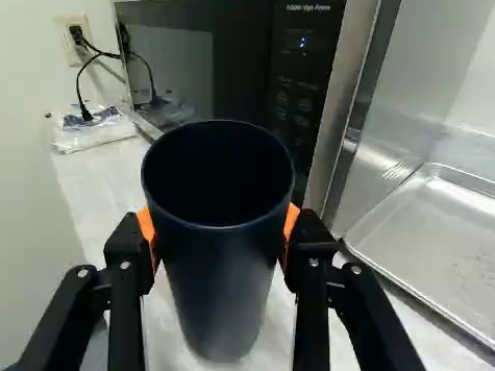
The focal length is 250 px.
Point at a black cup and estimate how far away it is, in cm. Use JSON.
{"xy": [218, 176], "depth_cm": 18.0}
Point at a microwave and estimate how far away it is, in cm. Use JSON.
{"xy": [287, 33], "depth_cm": 20.5}
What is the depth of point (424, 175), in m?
0.452
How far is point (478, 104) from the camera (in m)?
0.431
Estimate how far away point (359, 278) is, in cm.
11.4
